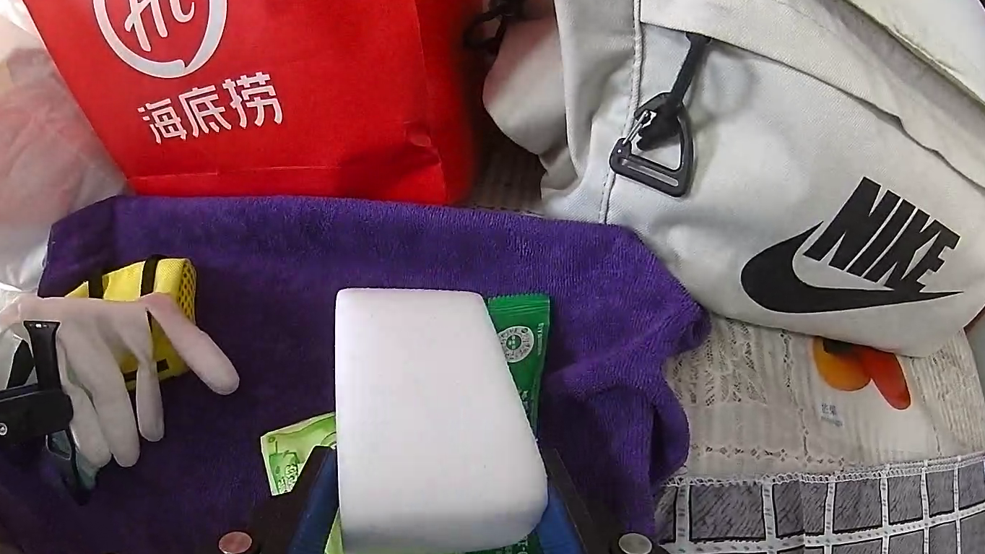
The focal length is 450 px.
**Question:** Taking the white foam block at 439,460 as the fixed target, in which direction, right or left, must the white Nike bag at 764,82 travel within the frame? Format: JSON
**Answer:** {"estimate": "left"}

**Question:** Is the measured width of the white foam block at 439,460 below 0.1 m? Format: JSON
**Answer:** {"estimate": true}

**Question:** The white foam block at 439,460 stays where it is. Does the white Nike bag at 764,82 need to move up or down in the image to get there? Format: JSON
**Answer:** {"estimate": "down"}

